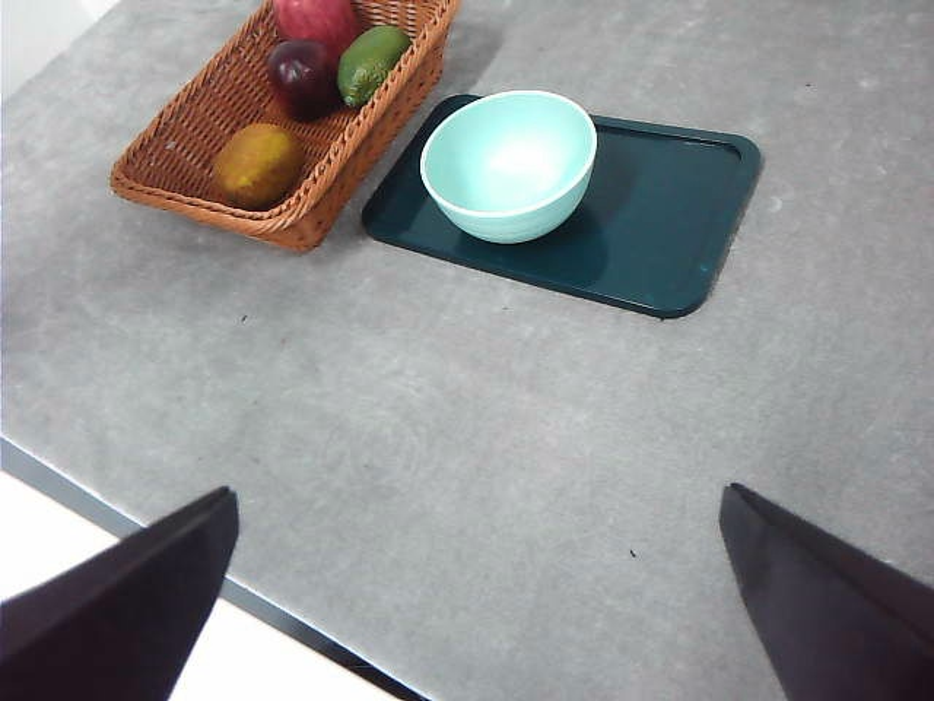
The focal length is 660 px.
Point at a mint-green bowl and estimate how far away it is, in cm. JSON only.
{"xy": [508, 162], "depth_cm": 49.5}
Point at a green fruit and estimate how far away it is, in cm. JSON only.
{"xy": [371, 60], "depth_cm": 53.1}
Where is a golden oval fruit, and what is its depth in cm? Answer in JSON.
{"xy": [257, 165], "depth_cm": 49.4}
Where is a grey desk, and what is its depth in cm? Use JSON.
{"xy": [482, 454], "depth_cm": 39.2}
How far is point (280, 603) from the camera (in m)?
0.369
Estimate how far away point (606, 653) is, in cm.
32.3
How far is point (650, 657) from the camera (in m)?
0.319
